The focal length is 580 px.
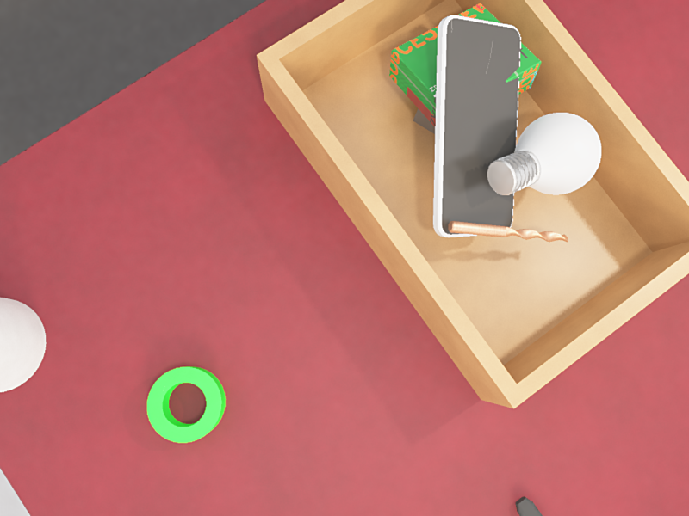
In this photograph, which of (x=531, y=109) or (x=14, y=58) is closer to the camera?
(x=531, y=109)

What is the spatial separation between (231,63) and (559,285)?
0.328 metres

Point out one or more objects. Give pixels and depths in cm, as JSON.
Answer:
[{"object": "bulb", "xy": [549, 156], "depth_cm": 39.5}, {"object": "phone", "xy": [474, 120], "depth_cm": 40.9}]

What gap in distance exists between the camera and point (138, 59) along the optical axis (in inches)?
32.47

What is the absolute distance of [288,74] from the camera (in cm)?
41.0

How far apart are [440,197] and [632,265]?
0.191 metres

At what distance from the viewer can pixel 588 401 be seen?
0.459 m

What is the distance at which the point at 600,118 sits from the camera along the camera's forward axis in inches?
17.15

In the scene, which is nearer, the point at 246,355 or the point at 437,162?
the point at 437,162

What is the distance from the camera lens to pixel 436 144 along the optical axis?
40.2 cm

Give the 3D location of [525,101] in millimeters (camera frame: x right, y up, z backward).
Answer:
(154, 133, -495)

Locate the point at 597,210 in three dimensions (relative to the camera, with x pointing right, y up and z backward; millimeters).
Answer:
(210, 40, -482)

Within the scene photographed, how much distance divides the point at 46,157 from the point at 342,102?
0.800 ft

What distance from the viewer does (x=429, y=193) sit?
47.7cm

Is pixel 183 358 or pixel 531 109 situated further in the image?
pixel 531 109

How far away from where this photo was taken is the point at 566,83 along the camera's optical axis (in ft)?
1.463

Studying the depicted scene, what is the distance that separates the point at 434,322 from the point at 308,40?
22.4cm

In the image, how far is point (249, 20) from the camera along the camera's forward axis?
49.6 cm
